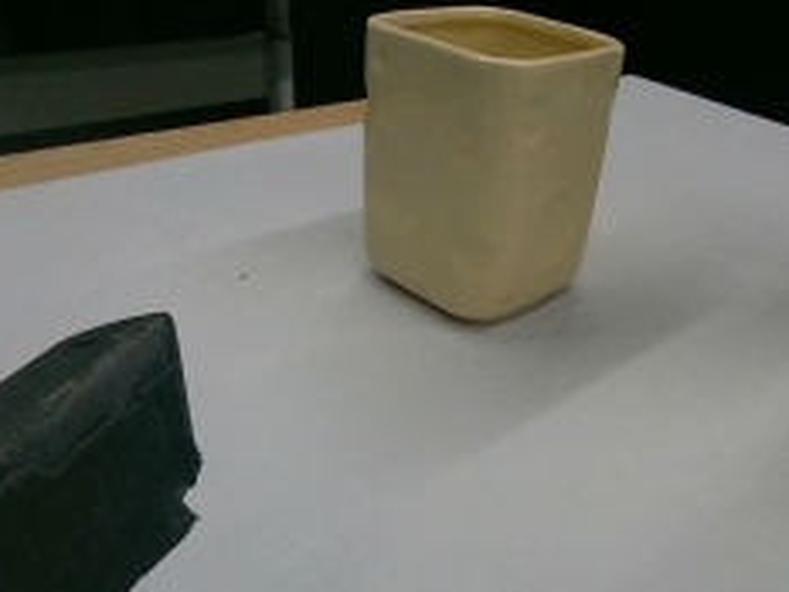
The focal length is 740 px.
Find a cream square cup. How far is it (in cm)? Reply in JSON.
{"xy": [491, 76], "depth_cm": 25.2}
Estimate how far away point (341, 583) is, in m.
0.203
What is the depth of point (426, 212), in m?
0.295
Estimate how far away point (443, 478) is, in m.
0.242
